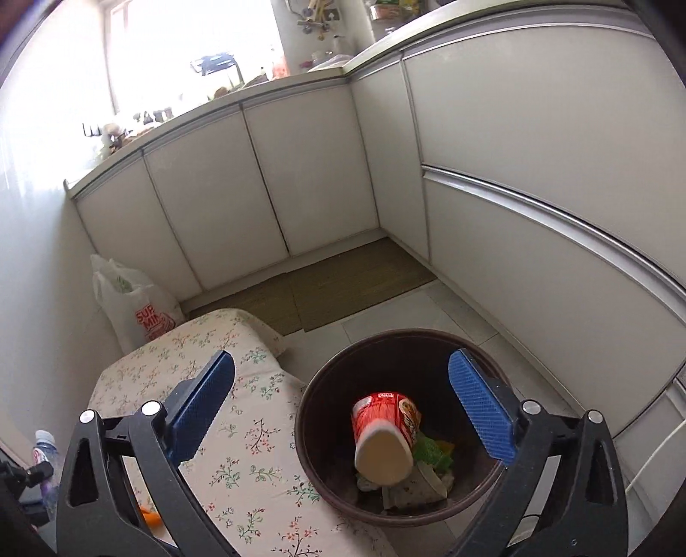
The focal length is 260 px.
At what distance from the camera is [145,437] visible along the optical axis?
4.8 cm

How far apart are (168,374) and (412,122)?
2.652ft

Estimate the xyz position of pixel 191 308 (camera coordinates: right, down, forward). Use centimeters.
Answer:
(-67.0, 12.8, 102.6)

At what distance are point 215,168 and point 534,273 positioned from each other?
0.978 m

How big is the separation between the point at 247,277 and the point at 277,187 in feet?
1.283

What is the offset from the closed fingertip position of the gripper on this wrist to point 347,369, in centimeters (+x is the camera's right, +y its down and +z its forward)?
(0.4, 8.7, 22.2)

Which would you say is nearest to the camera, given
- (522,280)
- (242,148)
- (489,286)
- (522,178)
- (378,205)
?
(522,178)

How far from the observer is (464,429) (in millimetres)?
360

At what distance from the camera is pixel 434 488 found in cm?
30.8

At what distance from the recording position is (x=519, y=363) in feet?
1.756

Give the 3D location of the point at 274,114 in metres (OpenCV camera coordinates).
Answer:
(-0.240, -0.580, 0.775)

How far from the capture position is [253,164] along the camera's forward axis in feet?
2.761

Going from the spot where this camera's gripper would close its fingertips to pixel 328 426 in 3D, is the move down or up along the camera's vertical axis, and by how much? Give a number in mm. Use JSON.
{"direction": "down", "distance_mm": 170}

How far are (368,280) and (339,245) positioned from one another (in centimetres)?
24.7

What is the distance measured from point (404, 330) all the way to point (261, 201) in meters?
0.772

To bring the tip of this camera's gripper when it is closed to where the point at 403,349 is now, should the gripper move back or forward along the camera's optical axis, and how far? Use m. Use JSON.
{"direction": "forward", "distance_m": 0.233}

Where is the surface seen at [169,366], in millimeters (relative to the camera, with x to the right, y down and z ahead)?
(-356, 178, 435)

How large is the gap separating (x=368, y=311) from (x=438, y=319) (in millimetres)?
224

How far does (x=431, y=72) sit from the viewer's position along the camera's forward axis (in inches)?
16.41

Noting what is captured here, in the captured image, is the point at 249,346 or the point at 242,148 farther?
the point at 242,148

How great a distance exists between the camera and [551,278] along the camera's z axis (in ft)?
1.172

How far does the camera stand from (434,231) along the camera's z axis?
712 mm

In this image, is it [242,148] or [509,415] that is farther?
[242,148]

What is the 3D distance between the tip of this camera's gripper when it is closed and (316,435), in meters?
0.239

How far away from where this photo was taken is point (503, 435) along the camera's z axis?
6.1cm

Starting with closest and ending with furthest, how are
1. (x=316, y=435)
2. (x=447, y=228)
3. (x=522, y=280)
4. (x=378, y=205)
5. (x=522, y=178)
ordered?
(x=316, y=435) < (x=522, y=178) < (x=522, y=280) < (x=447, y=228) < (x=378, y=205)
